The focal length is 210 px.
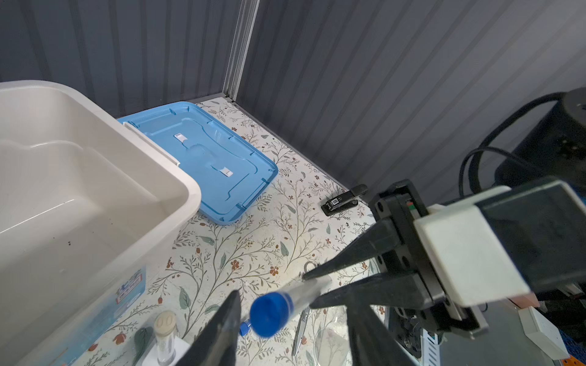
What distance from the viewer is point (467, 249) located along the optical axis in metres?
0.075

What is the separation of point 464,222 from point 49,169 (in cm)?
44.0

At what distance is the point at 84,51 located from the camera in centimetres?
37.3

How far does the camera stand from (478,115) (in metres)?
0.511

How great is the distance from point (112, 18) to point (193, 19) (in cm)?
18.6

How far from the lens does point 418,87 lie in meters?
0.538

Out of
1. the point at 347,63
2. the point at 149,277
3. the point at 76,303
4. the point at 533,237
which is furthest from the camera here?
the point at 347,63

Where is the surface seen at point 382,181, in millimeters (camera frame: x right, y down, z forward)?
(302, -6, 693)

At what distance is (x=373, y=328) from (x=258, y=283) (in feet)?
1.105

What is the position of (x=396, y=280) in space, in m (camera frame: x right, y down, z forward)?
(0.069, 0.061, 0.137)

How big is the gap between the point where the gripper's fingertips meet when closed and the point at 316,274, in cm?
6.5

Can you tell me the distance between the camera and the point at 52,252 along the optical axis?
0.902 feet

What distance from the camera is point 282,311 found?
8.9 cm

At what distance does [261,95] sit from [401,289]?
73.5cm

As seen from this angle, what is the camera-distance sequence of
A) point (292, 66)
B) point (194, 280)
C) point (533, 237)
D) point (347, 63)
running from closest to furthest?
point (533, 237) → point (194, 280) → point (347, 63) → point (292, 66)

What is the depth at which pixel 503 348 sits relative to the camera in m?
0.517

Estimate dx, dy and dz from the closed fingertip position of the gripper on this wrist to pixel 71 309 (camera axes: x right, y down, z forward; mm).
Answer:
(-146, 28, 42)

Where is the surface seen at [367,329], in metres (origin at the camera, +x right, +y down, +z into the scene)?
(0.025, 0.046, 0.069)

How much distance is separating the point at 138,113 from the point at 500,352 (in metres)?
1.026

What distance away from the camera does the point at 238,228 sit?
1.385ft

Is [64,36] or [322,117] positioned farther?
[322,117]

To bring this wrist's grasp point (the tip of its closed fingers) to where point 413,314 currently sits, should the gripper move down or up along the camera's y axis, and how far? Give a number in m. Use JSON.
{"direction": "down", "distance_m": 0.051}

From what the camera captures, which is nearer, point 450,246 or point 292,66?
point 450,246

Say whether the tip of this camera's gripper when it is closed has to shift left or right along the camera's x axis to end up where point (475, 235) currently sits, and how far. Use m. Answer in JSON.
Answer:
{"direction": "right", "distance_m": 0.067}

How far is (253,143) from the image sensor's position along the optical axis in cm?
62.1

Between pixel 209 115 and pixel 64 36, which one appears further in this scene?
pixel 209 115

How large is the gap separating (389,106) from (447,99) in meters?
0.135
